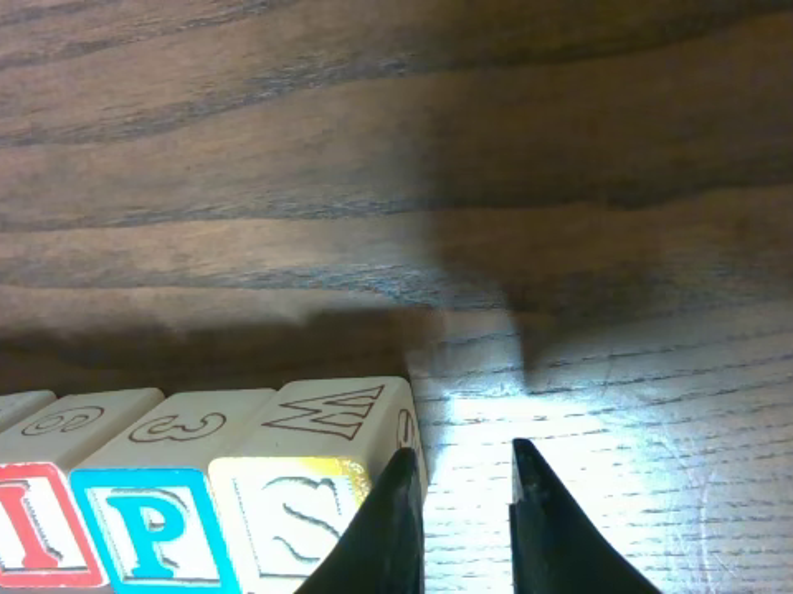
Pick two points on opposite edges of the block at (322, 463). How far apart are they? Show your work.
True span ~ 4.3 cm
Opposite edges: (225, 535), (412, 397)
Span in the image = sqrt((412 - 225)**2 + (535 - 397)**2) = 232 px
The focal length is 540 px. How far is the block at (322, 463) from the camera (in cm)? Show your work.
Depth = focal length * true span / span in the image = 540 * 4.3 / 232 = 10.0 cm
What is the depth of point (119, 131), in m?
0.109
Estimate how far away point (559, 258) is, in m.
0.102
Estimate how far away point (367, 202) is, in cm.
10.5
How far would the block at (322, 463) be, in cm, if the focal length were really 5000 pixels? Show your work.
Depth = focal length * true span / span in the image = 5000 * 4.3 / 232 = 92.7 cm
